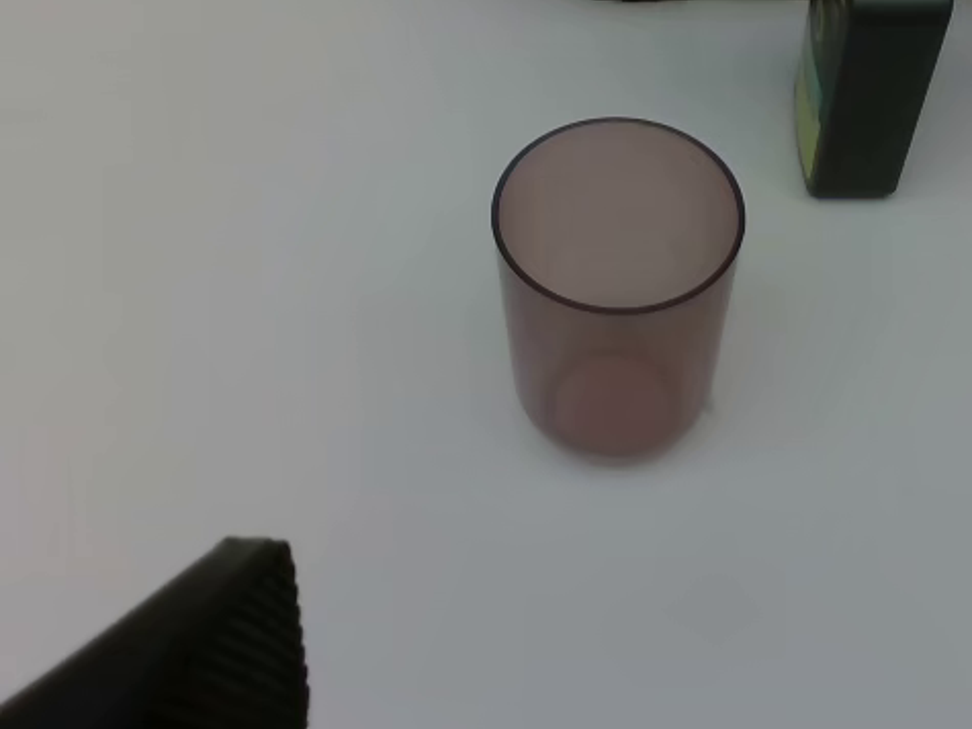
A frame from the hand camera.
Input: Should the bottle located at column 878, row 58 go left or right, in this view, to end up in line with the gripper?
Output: left
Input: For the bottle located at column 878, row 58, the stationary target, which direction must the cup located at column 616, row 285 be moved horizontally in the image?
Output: right
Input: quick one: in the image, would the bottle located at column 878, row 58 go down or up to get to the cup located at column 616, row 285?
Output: down
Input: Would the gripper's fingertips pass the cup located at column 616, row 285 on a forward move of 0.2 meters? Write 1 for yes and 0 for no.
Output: 0
